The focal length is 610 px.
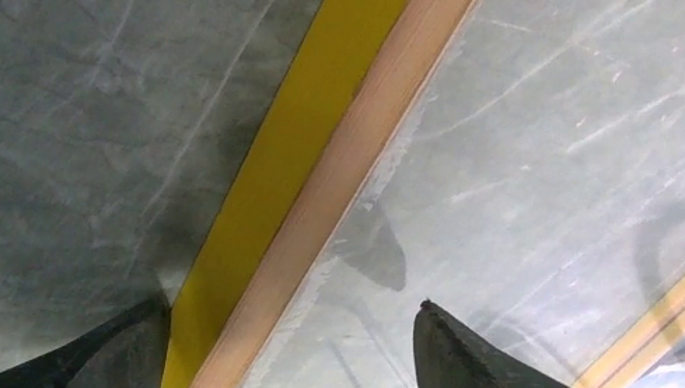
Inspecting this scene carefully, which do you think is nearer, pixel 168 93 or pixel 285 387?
pixel 168 93

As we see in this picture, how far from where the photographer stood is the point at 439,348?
0.116 m

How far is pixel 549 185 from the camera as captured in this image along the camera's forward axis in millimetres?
206

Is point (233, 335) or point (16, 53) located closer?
point (16, 53)

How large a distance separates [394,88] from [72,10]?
6.0 centimetres

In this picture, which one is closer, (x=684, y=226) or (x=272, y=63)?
(x=272, y=63)

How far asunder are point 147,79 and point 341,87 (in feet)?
0.116

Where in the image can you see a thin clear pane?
[587,137]

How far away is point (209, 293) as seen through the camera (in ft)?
0.453

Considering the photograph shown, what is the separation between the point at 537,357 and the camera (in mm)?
322

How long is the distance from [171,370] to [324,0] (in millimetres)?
95

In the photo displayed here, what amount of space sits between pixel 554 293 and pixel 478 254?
0.080 metres

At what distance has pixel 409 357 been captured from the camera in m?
0.240

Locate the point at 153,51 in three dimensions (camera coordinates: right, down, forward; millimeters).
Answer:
(-33, -24, 104)

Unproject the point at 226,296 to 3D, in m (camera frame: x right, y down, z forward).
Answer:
(-0.026, 0.023, 0.135)

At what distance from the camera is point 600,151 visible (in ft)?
0.682

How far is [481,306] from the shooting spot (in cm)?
24.1

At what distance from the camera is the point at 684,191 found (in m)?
0.268
